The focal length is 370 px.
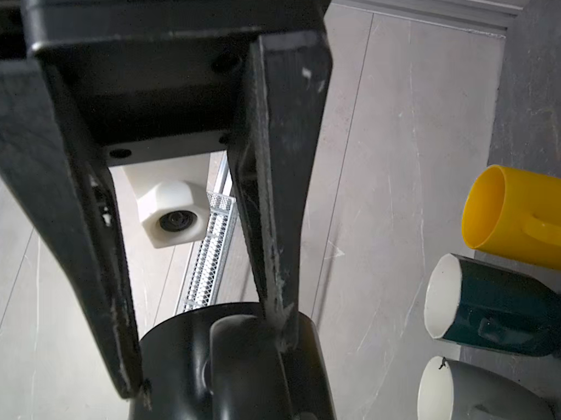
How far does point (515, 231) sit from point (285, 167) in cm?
32.3

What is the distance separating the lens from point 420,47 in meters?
0.713

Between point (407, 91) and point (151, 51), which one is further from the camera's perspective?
point (407, 91)

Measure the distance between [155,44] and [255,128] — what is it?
2.9cm

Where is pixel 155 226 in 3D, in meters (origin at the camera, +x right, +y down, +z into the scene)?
(-0.065, 0.008, 0.187)

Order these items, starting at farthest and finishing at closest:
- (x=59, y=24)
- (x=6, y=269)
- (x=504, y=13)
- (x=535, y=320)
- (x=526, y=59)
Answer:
(x=504, y=13), (x=6, y=269), (x=526, y=59), (x=535, y=320), (x=59, y=24)

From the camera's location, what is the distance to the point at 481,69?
698 millimetres

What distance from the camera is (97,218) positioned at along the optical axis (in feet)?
0.280

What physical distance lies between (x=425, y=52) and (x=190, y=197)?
0.666 meters

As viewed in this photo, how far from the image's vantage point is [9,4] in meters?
0.084

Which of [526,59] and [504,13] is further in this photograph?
[504,13]

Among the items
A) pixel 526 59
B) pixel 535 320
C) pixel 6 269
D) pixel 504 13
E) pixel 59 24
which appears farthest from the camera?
pixel 504 13

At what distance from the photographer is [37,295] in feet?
1.996

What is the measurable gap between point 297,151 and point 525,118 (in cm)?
55.9

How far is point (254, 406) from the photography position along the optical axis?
7.1 cm

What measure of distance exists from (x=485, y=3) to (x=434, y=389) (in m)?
0.634

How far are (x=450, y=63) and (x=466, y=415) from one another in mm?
584

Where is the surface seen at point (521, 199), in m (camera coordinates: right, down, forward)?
(0.214, -0.008, 0.338)

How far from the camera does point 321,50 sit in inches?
3.69

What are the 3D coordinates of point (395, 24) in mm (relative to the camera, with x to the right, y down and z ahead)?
(214, -324, 725)

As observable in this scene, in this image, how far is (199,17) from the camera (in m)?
0.088

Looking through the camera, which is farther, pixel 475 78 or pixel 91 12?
pixel 475 78

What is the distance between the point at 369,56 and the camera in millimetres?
711
